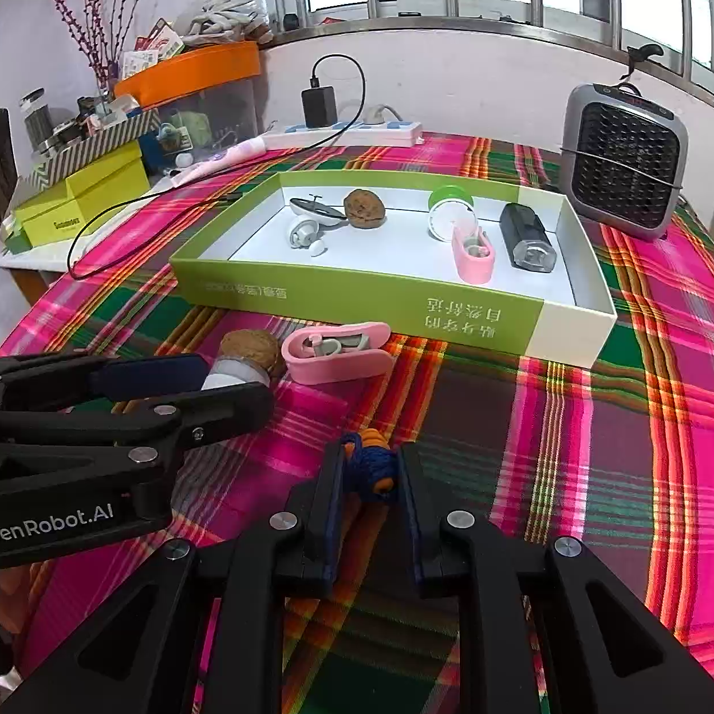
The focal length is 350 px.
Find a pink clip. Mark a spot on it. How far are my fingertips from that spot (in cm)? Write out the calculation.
Where the fingertips would meet: pixel (369, 460), depth ≈ 12.9 cm
Pink clip: pixel (351, 363), depth ≈ 15.2 cm
Ahead = object depth − fingertip depth = 15.2 − 12.9 = 2.3 cm
Right of the fingertips ≈ -0.8 cm
Down from the fingertips ≈ -3.6 cm
Straight-line distance = √(ahead² + right² + down²) = √(2.3² + (-0.8)² + (-3.6)²) = 4.3 cm
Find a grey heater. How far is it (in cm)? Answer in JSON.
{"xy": [624, 146], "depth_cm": 19.0}
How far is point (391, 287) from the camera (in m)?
0.152
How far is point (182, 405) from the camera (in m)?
0.100
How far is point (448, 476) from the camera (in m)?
0.127
